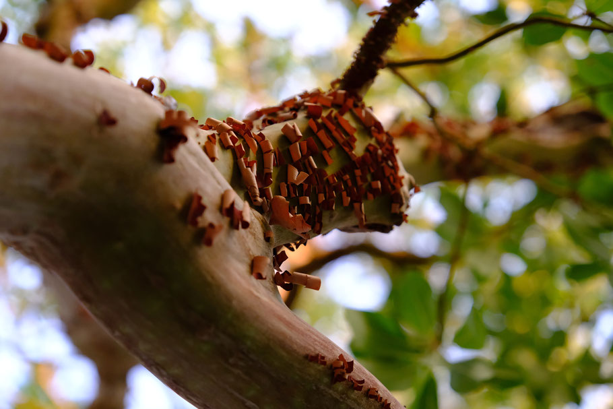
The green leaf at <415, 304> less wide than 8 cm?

Yes.

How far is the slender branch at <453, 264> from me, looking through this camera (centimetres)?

Roughly 60.3 cm.

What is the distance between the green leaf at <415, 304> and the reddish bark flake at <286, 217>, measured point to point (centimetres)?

Roughly 28.0 cm.

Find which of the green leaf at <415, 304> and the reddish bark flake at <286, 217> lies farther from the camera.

The green leaf.

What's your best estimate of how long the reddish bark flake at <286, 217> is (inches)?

Roughly 1.0 in.

